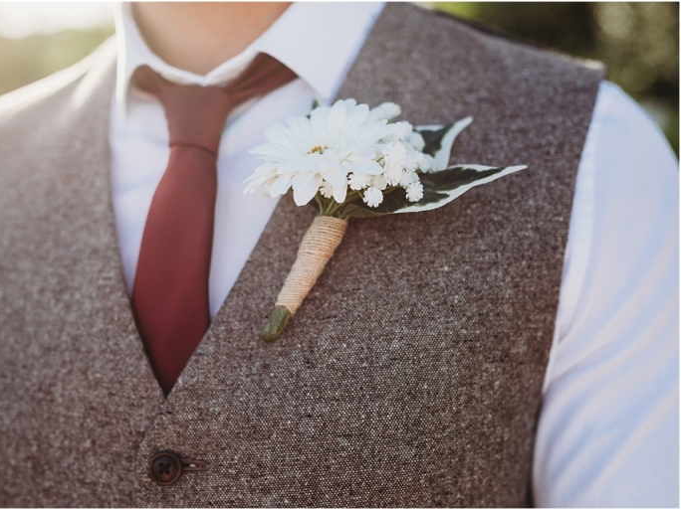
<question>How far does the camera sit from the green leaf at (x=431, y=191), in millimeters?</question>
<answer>Approx. 539 mm.</answer>
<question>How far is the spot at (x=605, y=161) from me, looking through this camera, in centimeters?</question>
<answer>Approx. 58.2 cm.</answer>
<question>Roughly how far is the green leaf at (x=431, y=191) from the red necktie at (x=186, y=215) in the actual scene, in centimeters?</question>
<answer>Approx. 16.6 cm.</answer>
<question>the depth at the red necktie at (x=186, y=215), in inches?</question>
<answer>Approx. 23.9 in.</answer>
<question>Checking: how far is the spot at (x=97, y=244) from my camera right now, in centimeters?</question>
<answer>Approx. 61.8 cm.</answer>
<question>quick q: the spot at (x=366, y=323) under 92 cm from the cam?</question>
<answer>Yes.</answer>
